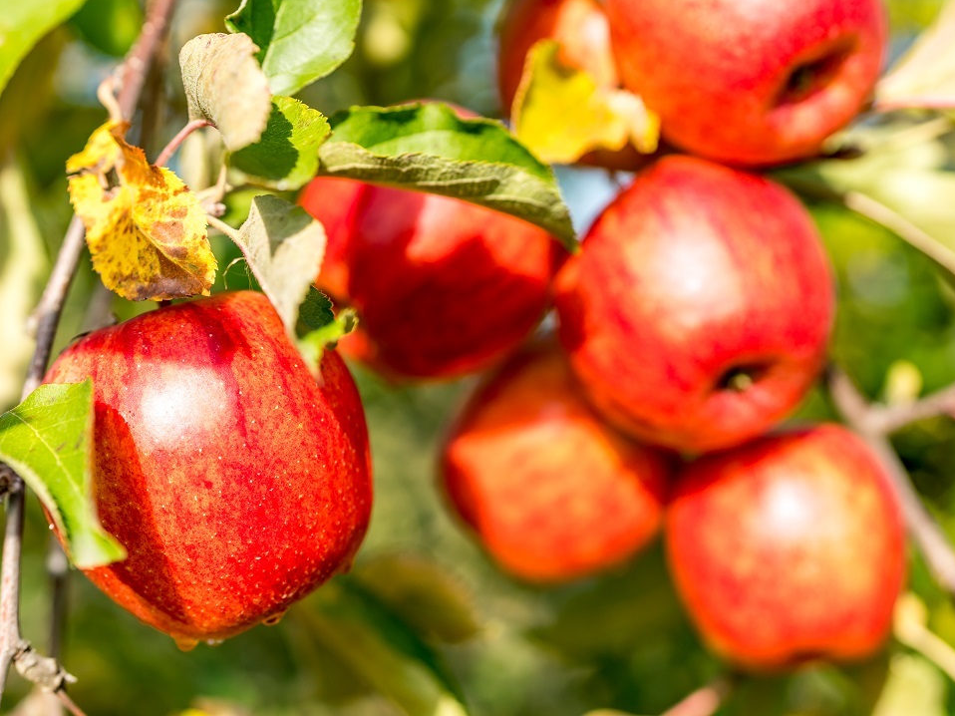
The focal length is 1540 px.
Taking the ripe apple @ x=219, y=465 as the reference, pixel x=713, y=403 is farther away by 0.14 m.
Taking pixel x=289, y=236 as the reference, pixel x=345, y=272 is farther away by 0.17 m.
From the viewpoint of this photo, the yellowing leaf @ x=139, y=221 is 0.34 m away.
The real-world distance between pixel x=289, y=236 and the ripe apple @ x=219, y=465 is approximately 0.06 m.
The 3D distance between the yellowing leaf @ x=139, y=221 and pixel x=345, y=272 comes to 0.16 m.
